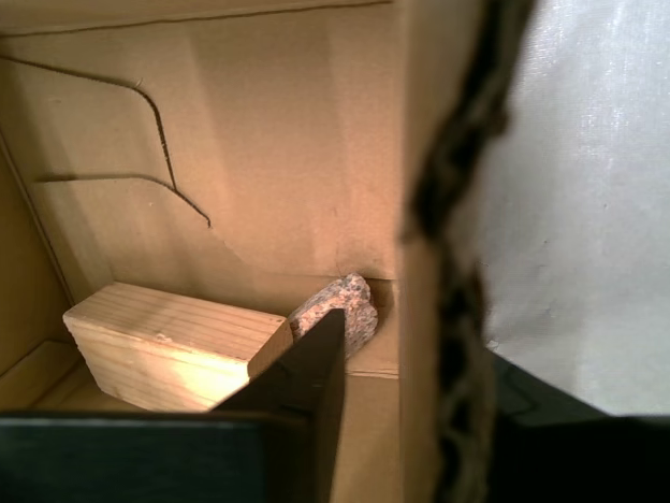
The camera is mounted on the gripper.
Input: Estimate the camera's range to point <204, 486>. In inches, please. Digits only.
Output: 1.5
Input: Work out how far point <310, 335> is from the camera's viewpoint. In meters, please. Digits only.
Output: 0.088
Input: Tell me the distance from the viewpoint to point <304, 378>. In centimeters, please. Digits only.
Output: 6.8
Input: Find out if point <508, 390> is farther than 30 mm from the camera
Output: Yes
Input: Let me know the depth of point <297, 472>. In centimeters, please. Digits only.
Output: 5.0
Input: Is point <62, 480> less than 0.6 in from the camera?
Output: No
